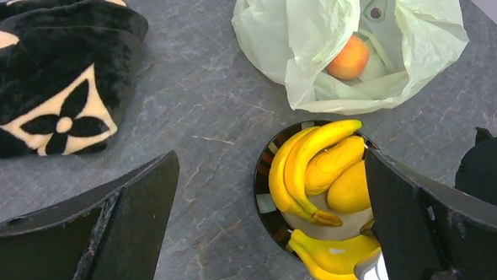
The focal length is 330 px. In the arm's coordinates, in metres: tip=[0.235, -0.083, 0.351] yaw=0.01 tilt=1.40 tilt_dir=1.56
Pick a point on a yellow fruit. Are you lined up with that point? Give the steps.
Yellow fruit: at (324, 169)
Going straight down, the gripper lands at: (237, 254)
Gap right in the image ≈ 0.115 m
Gap up in the image ≈ 0.108 m
Image right, in the arm's axes = (cos(yaw), sin(yaw)) = (cos(0.01), sin(0.01)) = (1.000, 0.010)
Image up, in the arm's axes = (-sin(yaw), cos(yaw)) = (-0.010, 1.000)
Move = gap right × image right + gap up × image up = 0.115 × (1.000, 0.010) + 0.108 × (-0.010, 1.000) = (0.114, 0.109) m
Goal = tip + move = (0.235, -0.083) + (0.114, 0.109) = (0.349, 0.026) m
Length of the move = √(0.114² + 0.109²) = 0.158 m
Lined up (within 0.02 m)? 0.158 ≥ 0.02, so no
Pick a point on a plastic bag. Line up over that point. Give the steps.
Plastic bag: at (292, 21)
Going straight down, the gripper lands at: (237, 254)
Gap right in the image ≈ 0.057 m
Gap up in the image ≈ 0.292 m
Image right, in the arm's axes = (cos(yaw), sin(yaw)) = (cos(0.01), sin(0.01)) = (1.000, 0.010)
Image up, in the arm's axes = (-sin(yaw), cos(yaw)) = (-0.010, 1.000)
Move = gap right × image right + gap up × image up = 0.057 × (1.000, 0.010) + 0.292 × (-0.010, 1.000) = (0.054, 0.293) m
Goal = tip + move = (0.235, -0.083) + (0.054, 0.293) = (0.289, 0.210) m
Length of the move = √(0.054² + 0.293²) = 0.298 m
Lined up to begin with (within 0.02 m)? 0.298 ≥ 0.02, so no
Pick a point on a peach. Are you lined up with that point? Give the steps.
Peach: at (349, 64)
Going straight down, the gripper lands at: (237, 254)
Gap right in the image ≈ 0.171 m
Gap up in the image ≈ 0.297 m
Image right, in the arm's axes = (cos(yaw), sin(yaw)) = (cos(0.01), sin(0.01)) = (1.000, 0.010)
Image up, in the arm's axes = (-sin(yaw), cos(yaw)) = (-0.010, 1.000)
Move = gap right × image right + gap up × image up = 0.171 × (1.000, 0.010) + 0.297 × (-0.010, 1.000) = (0.168, 0.299) m
Goal = tip + move = (0.235, -0.083) + (0.168, 0.299) = (0.403, 0.216) m
Length of the move = √(0.168² + 0.299²) = 0.343 m
Lined up (within 0.02 m)? 0.343 ≥ 0.02, so no
